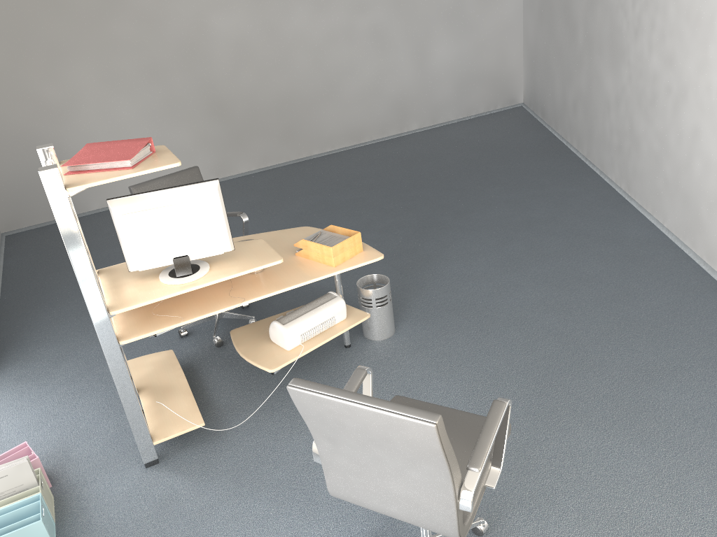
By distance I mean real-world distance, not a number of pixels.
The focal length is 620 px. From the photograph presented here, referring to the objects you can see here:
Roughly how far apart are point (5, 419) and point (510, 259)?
3531mm

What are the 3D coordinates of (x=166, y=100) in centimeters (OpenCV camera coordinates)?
(-213, -187, 688)

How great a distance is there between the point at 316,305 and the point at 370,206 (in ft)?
8.85

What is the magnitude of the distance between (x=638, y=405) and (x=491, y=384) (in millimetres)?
735

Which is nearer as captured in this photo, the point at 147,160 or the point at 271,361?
the point at 147,160

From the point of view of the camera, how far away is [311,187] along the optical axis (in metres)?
6.83

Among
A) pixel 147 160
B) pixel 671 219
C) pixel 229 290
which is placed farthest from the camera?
pixel 671 219

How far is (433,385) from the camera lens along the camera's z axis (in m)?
3.45

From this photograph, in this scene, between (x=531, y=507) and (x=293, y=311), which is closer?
(x=531, y=507)

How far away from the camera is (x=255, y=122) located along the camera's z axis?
24.3 feet

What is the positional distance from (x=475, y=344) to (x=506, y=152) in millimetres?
3955

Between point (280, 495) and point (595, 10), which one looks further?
point (595, 10)

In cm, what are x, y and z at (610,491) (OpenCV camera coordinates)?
(108, 96, 266)

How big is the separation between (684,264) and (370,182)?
3364 mm

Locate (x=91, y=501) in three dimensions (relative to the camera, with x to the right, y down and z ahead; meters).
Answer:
(-1.28, 1.12, 2.97)

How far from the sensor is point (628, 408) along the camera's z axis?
3.10 meters

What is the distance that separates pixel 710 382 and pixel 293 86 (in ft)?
18.8

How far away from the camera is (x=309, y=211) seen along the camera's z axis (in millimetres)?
6170

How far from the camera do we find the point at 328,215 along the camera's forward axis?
600cm

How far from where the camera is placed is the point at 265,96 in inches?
290

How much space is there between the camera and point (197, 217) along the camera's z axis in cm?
296

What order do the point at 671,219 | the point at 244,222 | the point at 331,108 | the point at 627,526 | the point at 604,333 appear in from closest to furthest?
the point at 627,526
the point at 604,333
the point at 244,222
the point at 671,219
the point at 331,108

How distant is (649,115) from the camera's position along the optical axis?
16.1ft
